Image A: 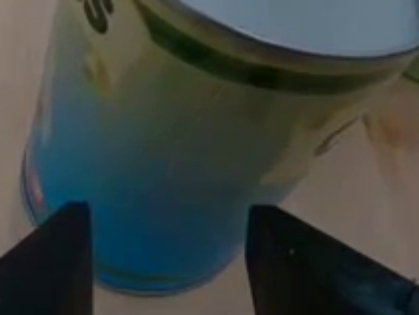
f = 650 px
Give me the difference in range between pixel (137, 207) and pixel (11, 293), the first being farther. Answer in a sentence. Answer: The depth of pixel (137, 207) minus the depth of pixel (11, 293) comes out to 2.5 inches.
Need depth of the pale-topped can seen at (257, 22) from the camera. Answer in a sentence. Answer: The distance between the camera and the pale-topped can seen at (257, 22) comes out to 3.9 inches.
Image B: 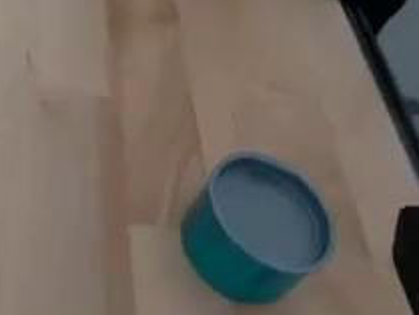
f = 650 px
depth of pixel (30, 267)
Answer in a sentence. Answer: From where the picture was taken, pixel (30, 267) is about 10.4 inches away.
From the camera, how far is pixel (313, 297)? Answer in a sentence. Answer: The camera is separated from pixel (313, 297) by 12.7 inches.
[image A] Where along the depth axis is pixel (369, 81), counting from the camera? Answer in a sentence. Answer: From the lens, pixel (369, 81) is about 4.1 inches away.
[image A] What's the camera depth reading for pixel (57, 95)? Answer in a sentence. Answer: Pixel (57, 95) appears at a camera distance of 5.1 inches.
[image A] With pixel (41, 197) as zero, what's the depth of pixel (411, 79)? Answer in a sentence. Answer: The depth offset of pixel (411, 79) relative to pixel (41, 197) is 3.4 inches.
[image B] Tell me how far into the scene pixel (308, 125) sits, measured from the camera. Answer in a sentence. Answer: Seen from the camera, pixel (308, 125) lies at a depth of 15.9 inches.
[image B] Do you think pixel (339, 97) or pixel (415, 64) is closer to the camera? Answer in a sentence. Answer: Between pixel (339, 97) and pixel (415, 64), the lens is nearest to pixel (339, 97).
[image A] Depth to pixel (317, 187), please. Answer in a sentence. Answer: The range from the camera to pixel (317, 187) is 8.1 inches.
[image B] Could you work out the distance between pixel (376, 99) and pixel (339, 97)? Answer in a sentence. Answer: The distance of pixel (376, 99) from pixel (339, 97) is about 1.2 inches.
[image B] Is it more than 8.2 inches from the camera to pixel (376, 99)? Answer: yes
